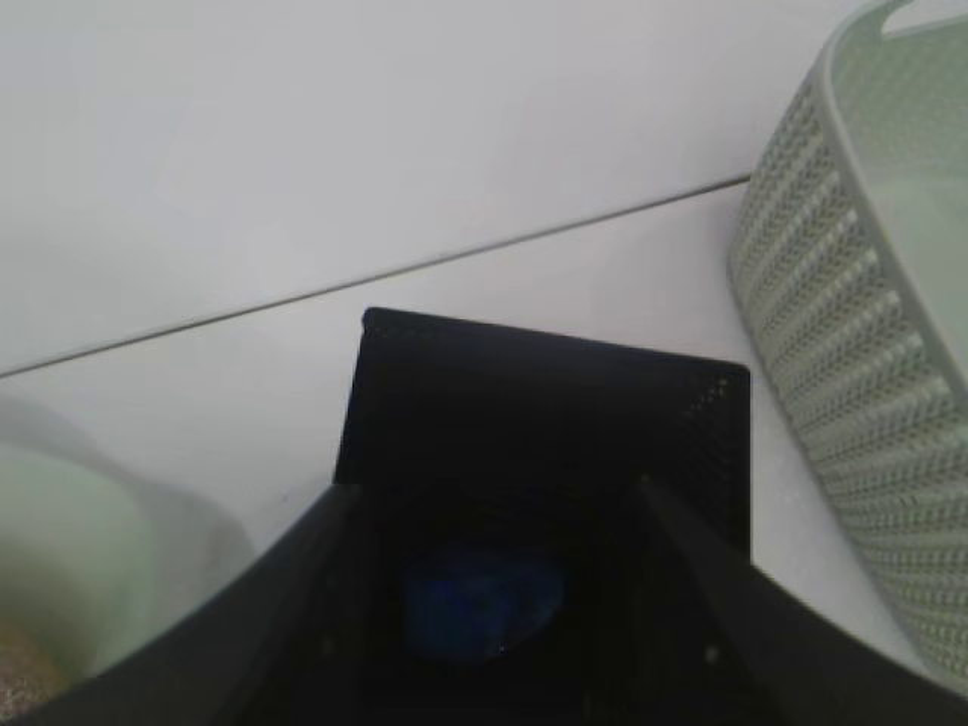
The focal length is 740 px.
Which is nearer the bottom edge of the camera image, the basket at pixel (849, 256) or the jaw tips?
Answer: the jaw tips
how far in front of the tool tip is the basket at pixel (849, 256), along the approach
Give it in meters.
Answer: 0.08
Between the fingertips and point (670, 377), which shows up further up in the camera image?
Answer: point (670, 377)
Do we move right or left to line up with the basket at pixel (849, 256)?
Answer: right
